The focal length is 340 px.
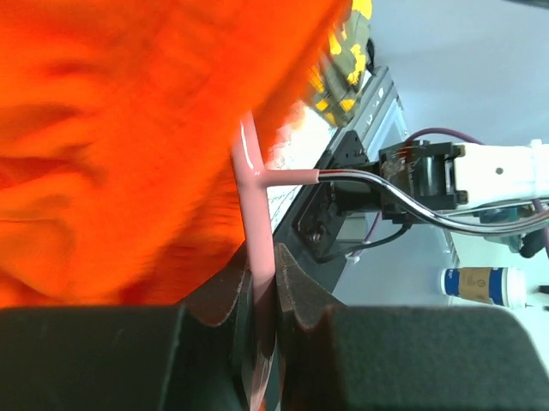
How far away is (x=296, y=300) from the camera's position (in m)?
0.083

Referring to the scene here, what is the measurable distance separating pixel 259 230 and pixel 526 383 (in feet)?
0.263

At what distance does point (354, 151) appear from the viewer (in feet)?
1.584

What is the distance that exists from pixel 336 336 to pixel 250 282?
6.8 centimetres

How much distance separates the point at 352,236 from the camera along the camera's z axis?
46.9 centimetres

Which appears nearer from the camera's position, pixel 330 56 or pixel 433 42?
pixel 330 56

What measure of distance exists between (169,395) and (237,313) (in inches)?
1.62

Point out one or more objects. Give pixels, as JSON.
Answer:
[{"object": "orange fabric", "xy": [129, 128]}, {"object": "thin pink hanger", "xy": [258, 215]}]

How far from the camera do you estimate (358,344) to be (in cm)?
3.1

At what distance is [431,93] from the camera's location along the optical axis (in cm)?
58.6

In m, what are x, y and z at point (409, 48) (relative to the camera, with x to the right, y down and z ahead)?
(0.233, -0.264, 0.547)

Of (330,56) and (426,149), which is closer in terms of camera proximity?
(426,149)

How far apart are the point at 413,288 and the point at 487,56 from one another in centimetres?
41.2

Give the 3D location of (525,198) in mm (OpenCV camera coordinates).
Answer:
(243, -10, 313)

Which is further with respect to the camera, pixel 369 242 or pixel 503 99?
pixel 503 99

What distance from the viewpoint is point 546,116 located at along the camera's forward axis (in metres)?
0.525

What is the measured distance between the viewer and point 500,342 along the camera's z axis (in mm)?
31

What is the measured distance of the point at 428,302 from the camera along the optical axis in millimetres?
699
